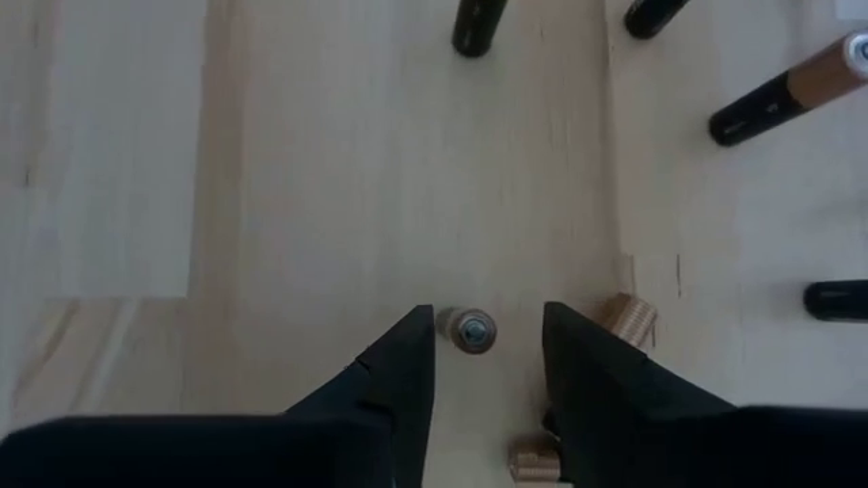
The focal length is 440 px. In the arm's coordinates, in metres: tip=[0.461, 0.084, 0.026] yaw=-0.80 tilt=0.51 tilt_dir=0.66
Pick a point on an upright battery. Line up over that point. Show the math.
Upright battery: at (474, 330)
Going straight down, the gripper lands at: (480, 321)
Error right in the picture ≈ -0.004 m
Error up in the picture ≈ -0.002 m
Picture right, in the arm's axes = (cos(yaw), sin(yaw)) = (cos(-0.80), sin(-0.80)) = (0.697, -0.717)
Picture up, in the arm's axes = (-sin(yaw), cos(yaw)) = (0.717, 0.697)
Move = error right · picture right + error up · picture up = -0.004 · (0.697, -0.717) + (-0.002) · (0.717, 0.697) = (-0.004, 0.001) m
New position = tip + move = (0.461, 0.084) + (-0.004, 0.001) = (0.457, 0.085) m
Distance to move = √((-0.004)² + 0.001²) = 0.004 m
Lined up to begin with (within 0.02 m)? 0.004 < 0.02, so yes
